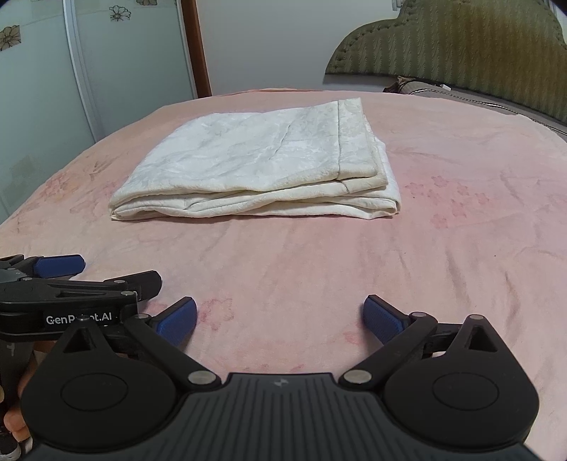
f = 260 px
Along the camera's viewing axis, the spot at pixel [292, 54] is 1183 mm out.
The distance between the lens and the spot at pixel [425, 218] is 205 mm.
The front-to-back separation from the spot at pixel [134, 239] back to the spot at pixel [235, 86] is 1164 mm.
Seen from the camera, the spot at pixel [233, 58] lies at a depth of 1268 mm.
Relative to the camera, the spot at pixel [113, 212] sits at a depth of 250 mm.
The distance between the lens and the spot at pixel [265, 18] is 1065 mm.
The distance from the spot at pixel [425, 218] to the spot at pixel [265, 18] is 1469 mm.
